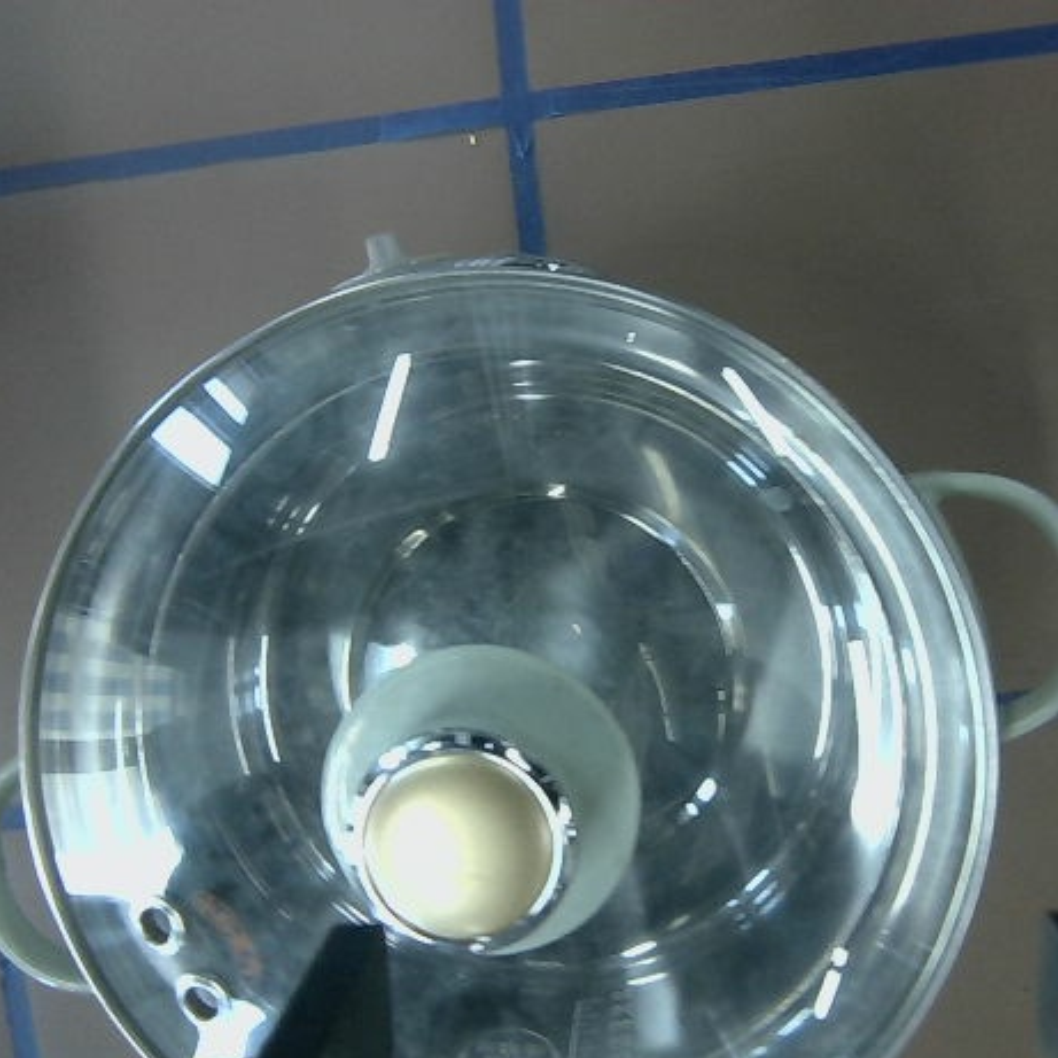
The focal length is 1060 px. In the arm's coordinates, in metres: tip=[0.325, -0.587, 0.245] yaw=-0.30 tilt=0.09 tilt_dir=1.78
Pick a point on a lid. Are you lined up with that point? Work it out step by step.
Lid: at (499, 620)
Going straight down, the gripper lands at: (689, 718)
Offset right in the image ~ -0.063 m
Offset up in the image ~ 0.033 m
Image right, in the arm's axes = (cos(yaw), sin(yaw)) = (cos(-0.30), sin(-0.30)) = (0.955, -0.296)
Image up, in the arm's axes = (-sin(yaw), cos(yaw)) = (0.296, 0.955)
Move = offset right * image right + offset up * image up = -0.063 * (0.955, -0.296) + 0.033 * (0.296, 0.955) = (-0.050, 0.050) m
Target = tip + move = (0.325, -0.587) + (-0.050, 0.050) = (0.275, -0.537) m
Distance to move = sqrt((-0.050)**2 + 0.050**2) = 0.071 m
Lined up (within 0.02 m)? 0.071 >= 0.02, so no
